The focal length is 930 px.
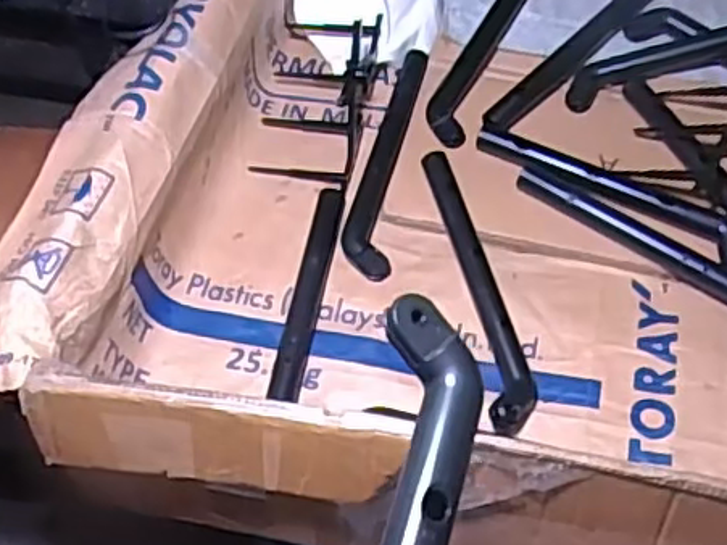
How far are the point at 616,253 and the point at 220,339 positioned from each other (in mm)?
323

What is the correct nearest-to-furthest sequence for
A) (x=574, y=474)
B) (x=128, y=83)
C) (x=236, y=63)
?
(x=574, y=474) → (x=128, y=83) → (x=236, y=63)

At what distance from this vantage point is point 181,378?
0.720m

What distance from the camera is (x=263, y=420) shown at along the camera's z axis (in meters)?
0.553

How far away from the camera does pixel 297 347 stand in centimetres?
70.6

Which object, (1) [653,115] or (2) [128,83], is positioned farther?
(1) [653,115]

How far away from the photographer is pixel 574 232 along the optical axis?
2.467 ft

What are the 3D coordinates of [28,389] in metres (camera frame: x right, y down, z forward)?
(-0.199, 0.070, 0.556)

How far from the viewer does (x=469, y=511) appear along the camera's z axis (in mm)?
576

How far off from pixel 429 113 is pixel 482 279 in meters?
0.176

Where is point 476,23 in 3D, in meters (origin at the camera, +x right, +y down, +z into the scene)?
(0.103, -0.227, 0.843)

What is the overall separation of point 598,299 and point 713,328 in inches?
3.58

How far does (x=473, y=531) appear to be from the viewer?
0.589 metres

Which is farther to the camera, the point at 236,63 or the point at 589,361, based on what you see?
the point at 236,63

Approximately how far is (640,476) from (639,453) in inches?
5.72

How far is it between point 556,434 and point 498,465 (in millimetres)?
150

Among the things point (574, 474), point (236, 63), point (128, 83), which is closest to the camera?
point (574, 474)

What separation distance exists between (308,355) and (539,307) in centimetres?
18.7

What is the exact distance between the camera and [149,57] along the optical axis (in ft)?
2.311

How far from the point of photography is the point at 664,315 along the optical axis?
73.1 centimetres

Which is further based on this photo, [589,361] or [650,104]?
[650,104]

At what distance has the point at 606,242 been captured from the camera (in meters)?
0.742

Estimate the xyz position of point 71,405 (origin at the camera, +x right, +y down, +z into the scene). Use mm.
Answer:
(-176, 80, 565)
